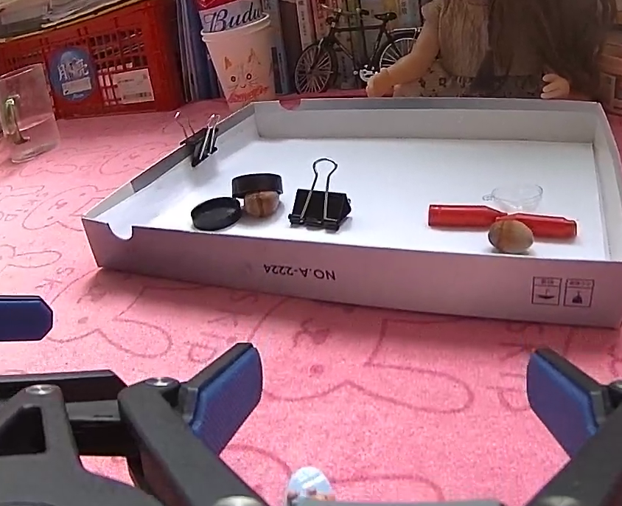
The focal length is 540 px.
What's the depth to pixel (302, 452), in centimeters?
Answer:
19.5cm from the camera.
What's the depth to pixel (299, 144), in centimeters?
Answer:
46.2cm from the camera.
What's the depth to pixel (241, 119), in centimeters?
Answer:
47.4cm from the camera.
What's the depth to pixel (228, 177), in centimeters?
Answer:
42.5cm from the camera.
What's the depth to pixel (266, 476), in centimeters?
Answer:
18.8cm from the camera.
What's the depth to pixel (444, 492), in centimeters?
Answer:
16.9cm from the camera.
